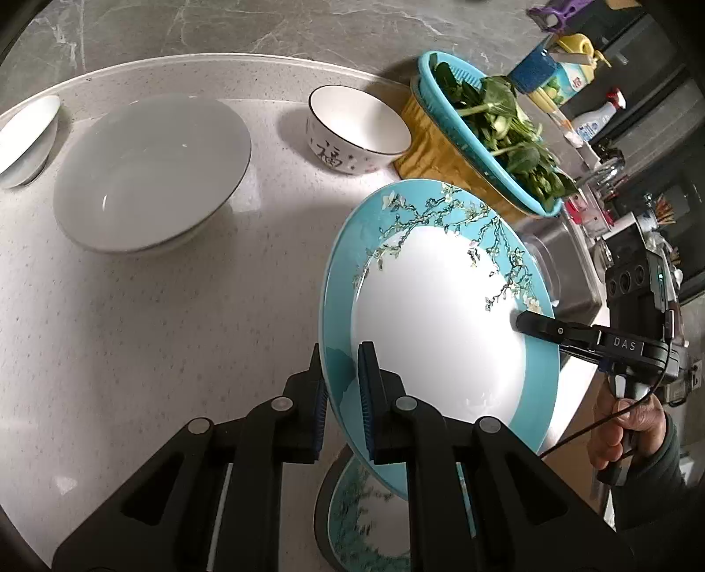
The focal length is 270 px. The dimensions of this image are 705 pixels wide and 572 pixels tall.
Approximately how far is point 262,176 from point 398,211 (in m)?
0.16

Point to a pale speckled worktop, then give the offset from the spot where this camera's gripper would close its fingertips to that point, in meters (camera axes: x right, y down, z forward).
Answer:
(185, 308), offset (-0.123, -0.017, 0.051)

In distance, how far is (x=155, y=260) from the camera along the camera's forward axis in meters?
0.18

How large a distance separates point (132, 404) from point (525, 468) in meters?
0.23

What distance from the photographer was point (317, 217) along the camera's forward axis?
266mm

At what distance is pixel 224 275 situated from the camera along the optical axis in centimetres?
20.5

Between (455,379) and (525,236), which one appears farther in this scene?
(525,236)

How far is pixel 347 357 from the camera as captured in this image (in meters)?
0.12

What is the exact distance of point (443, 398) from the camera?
0.16 metres

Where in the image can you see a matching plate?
(361, 518)

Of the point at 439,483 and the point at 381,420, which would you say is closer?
the point at 439,483

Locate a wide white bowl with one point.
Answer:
[149, 175]

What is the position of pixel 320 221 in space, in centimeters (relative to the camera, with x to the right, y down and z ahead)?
(-2.6, -6.3, 26.5)

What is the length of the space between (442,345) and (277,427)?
13.6 centimetres

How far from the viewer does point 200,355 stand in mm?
176

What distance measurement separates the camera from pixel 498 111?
0.23 meters

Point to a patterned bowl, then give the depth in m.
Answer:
[357, 131], 0.319 m

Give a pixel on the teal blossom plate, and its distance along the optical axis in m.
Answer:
(440,325), 0.181 m

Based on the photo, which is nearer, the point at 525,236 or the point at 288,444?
the point at 288,444

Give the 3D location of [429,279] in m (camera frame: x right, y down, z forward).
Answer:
(0.060, -0.004, 0.187)

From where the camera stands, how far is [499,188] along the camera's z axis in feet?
0.82
